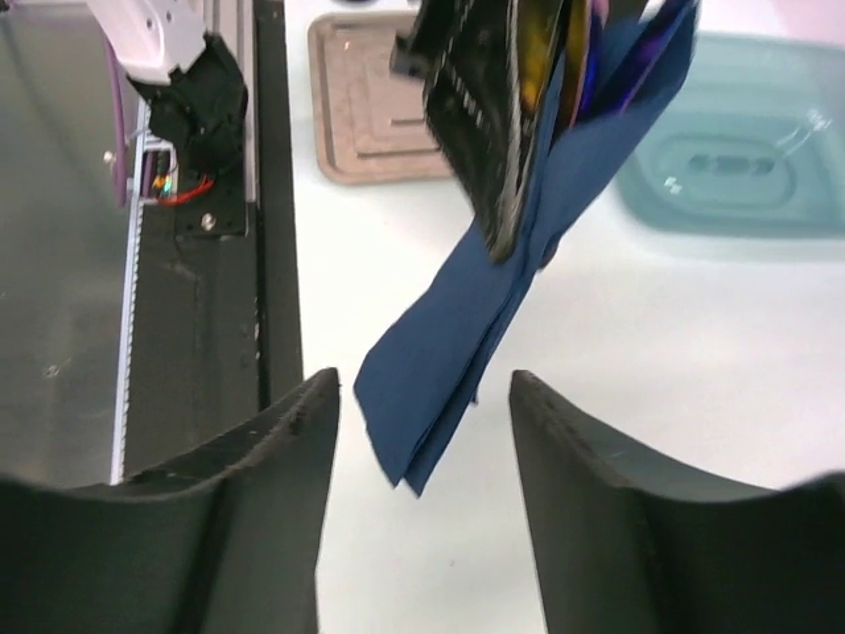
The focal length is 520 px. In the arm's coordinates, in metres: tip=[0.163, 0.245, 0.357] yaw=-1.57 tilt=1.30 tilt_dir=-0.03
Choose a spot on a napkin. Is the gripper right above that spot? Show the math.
Napkin: at (417, 379)
Going straight down, the gripper lands at: (411, 420)
Offset right in the image ≈ 0.003 m
Offset up in the image ≈ 0.017 m
Image right, in the arm's axes = (cos(yaw), sin(yaw)) = (cos(-1.57), sin(-1.57)) = (0.001, -1.000)
Image up, in the arm's axes = (-sin(yaw), cos(yaw)) = (1.000, 0.001)
Move = offset right * image right + offset up * image up = 0.003 * (0.001, -1.000) + 0.017 * (1.000, 0.001) = (0.017, -0.003) m
Goal = tip + move = (0.163, 0.245) + (0.017, -0.003) = (0.180, 0.242) m
Length of the move = sqrt(0.017^2 + (-0.003)^2) = 0.017 m
Lined up (within 0.02 m)? 0.017 < 0.02, so yes
